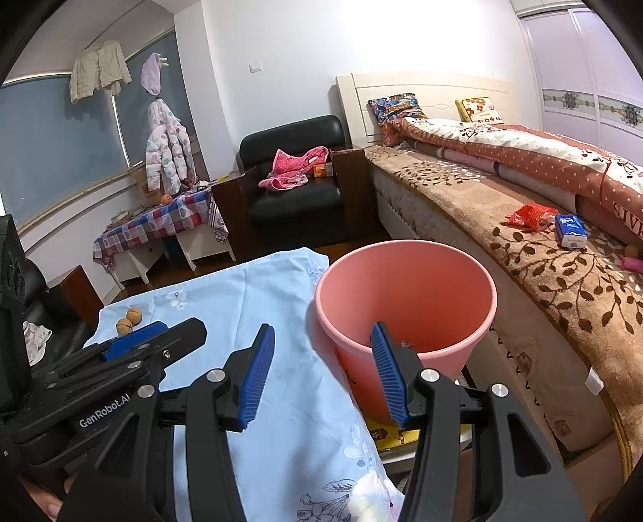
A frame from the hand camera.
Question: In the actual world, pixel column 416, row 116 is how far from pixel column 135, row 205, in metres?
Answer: It's about 2.693 metres.

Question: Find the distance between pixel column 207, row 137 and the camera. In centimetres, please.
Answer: Close to 169.8 centimetres.

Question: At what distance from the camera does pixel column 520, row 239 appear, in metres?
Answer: I'd say 0.335 metres.

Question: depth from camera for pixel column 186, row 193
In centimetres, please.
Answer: I'd say 148.6 centimetres.

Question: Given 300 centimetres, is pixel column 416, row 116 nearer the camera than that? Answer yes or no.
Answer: Yes

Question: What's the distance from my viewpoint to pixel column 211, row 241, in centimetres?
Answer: I'd estimate 156.0 centimetres.

